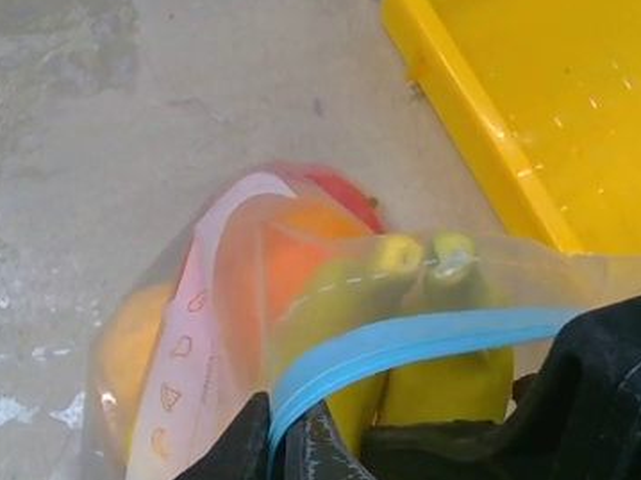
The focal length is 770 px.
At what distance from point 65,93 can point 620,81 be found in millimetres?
303

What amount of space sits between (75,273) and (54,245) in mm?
18

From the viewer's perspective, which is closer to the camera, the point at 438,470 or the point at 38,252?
the point at 438,470

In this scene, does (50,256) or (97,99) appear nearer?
(50,256)

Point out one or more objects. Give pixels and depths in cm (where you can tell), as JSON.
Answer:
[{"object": "zip-top bag", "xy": [284, 284]}, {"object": "yellow tray", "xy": [632, 52], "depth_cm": 44.0}, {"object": "pale printed panel", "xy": [186, 311]}]

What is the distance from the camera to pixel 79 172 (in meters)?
0.39

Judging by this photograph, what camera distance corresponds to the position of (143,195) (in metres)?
0.39

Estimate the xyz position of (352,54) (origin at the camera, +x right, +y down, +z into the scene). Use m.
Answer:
(0.018, -0.101, 0.424)

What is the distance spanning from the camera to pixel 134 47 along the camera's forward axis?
0.41m

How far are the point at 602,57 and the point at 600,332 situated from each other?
374 millimetres

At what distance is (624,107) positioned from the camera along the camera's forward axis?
428mm

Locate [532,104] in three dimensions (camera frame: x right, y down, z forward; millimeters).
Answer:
(117, -74, 423)

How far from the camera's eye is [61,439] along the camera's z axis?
1.133 feet

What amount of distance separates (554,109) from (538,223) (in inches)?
4.36

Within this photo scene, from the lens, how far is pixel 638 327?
103 millimetres

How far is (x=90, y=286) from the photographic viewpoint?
369 mm

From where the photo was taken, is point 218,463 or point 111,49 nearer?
point 218,463

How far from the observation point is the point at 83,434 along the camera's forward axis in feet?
1.14
